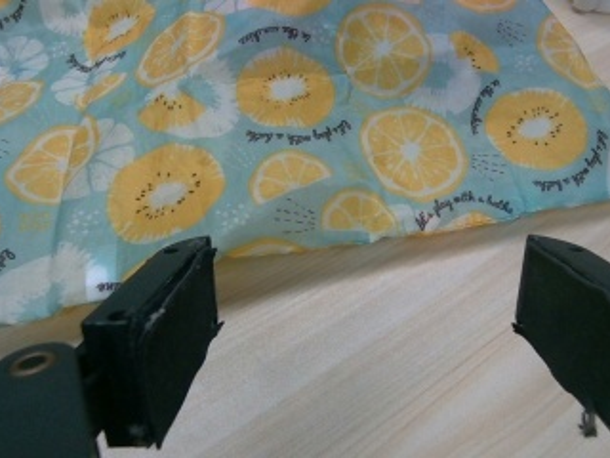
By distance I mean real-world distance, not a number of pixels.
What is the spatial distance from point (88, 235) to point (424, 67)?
0.18m

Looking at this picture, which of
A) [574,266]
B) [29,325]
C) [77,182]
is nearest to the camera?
[574,266]

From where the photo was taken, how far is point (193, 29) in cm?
21.4

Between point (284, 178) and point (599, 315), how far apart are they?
132mm

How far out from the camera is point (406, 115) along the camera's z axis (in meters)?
0.20

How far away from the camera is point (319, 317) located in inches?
6.72

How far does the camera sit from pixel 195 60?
20.5 cm

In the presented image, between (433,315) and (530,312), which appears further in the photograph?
(433,315)

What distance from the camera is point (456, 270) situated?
0.601 feet

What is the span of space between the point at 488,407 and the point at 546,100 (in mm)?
161

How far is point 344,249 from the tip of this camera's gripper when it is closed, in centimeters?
7.7

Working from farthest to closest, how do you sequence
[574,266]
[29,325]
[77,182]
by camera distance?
[77,182] > [29,325] > [574,266]

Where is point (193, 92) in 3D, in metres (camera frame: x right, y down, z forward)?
(-0.052, -0.065, 0.200)

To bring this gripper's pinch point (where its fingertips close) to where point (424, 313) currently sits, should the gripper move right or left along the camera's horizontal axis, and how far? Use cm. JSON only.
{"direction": "right", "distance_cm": 3.2}

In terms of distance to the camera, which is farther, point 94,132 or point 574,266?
point 94,132

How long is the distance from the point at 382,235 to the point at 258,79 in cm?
9.6

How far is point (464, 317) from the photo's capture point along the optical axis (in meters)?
0.17

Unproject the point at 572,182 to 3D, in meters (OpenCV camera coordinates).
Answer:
(0.134, -0.023, 0.197)

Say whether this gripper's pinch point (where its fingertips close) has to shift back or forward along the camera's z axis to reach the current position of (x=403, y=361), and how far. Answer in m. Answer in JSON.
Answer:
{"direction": "forward", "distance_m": 0.048}

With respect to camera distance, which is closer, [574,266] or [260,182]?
[574,266]

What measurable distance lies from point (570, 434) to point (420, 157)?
12.9 cm

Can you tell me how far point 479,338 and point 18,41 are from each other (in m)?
0.31

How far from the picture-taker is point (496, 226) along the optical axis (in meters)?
0.20

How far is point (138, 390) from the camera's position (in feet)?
0.22

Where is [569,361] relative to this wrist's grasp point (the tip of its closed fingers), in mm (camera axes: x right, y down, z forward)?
(34, 18, -36)

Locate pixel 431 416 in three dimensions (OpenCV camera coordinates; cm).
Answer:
(4.7, 6.9, 14.9)

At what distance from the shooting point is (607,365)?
0.219 feet
